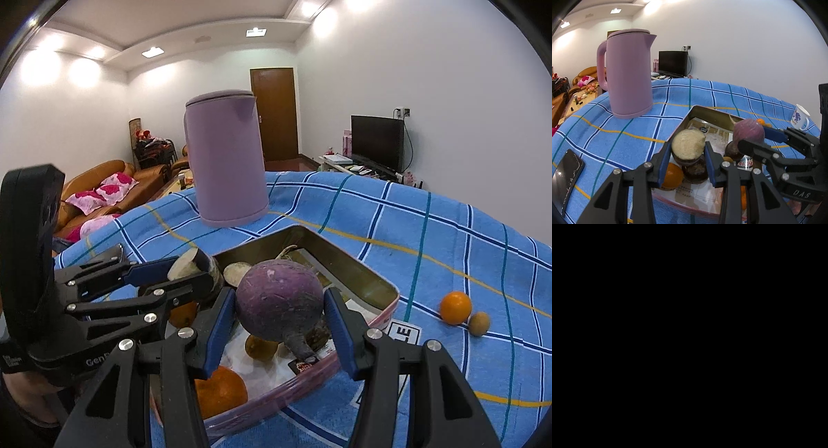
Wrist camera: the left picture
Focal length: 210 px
For the log: distance between the tin at (375, 285) and the purple turnip at (279, 302), in centimetres?
Answer:
11 cm.
what is distance of the tin at (375, 285) to the camera
(Unit: centimetres)
Answer:
17 cm.
Is it the spot at (312, 240) or the purple turnip at (279, 302) that's farther from the camera?
Answer:
The spot at (312, 240).
Work out how far the spot at (202, 353) is from the spot at (312, 240). (Unit: centimetres)
Answer:
19 cm.
Work out how far the spot at (202, 353) is from the camera's viewpoint. (Unit: centimetres)
Answer:
7 cm.
